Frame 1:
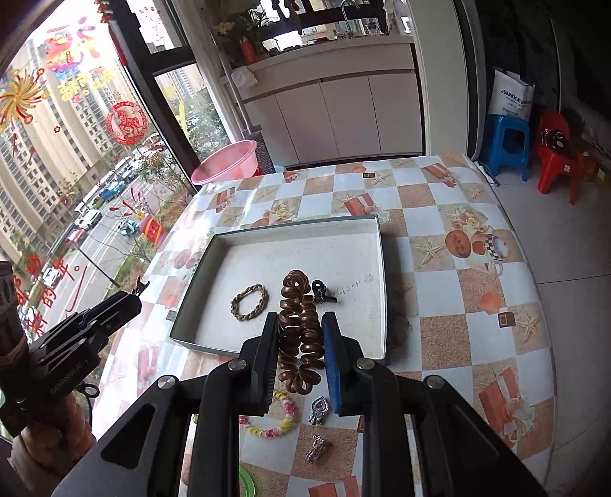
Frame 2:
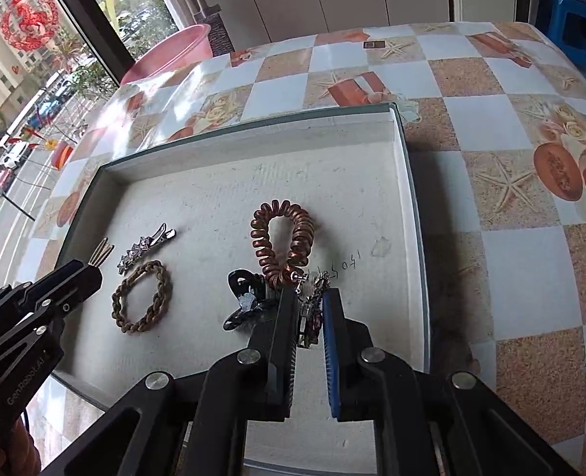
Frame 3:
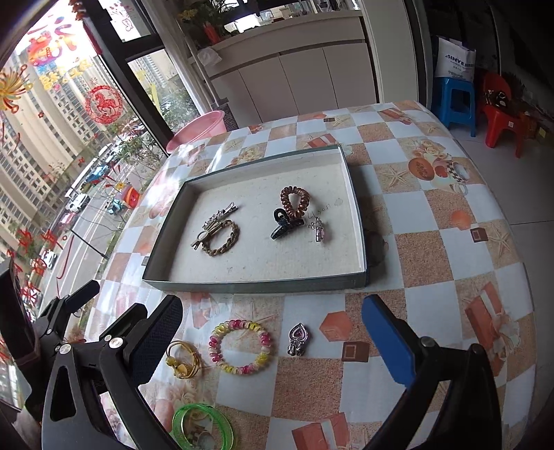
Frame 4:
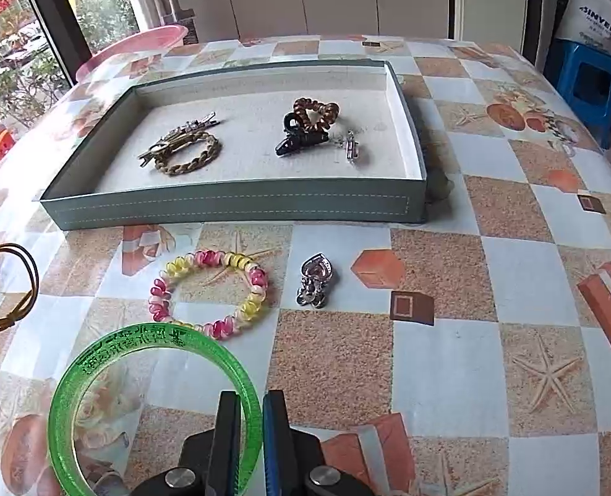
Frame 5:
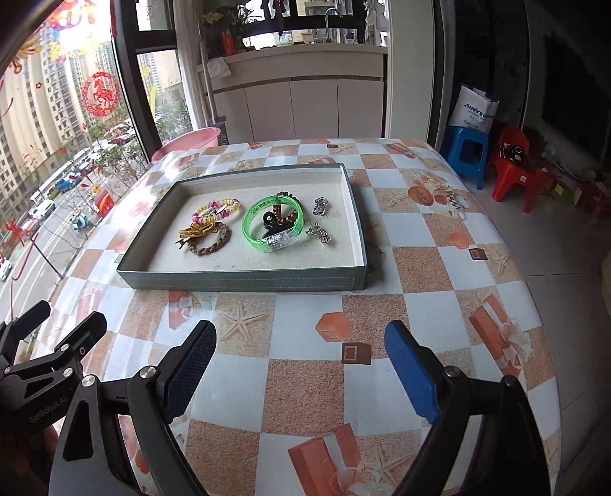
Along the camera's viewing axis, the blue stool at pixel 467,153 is 121.8 cm out.
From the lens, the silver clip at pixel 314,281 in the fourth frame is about 21.7 cm away.
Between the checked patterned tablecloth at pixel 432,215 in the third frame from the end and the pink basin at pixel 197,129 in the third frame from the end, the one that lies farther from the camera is the pink basin.
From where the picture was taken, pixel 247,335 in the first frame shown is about 30.3 cm away.
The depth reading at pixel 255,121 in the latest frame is 134.8 cm.
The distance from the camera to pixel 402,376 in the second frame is 6.6 cm.
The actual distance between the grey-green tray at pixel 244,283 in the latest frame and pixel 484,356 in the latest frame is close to 25.0 cm.
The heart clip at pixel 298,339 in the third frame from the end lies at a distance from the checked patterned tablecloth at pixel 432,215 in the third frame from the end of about 21.8 cm.
